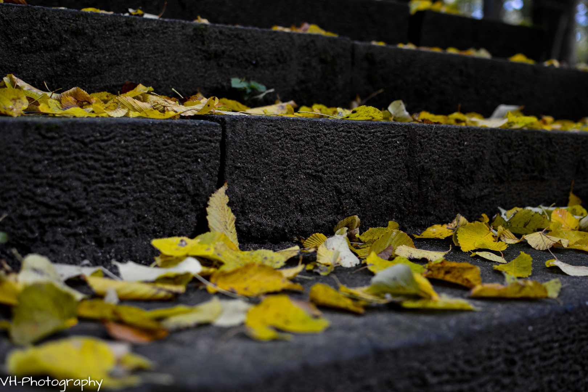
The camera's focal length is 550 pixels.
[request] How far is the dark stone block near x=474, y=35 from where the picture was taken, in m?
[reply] 2.06
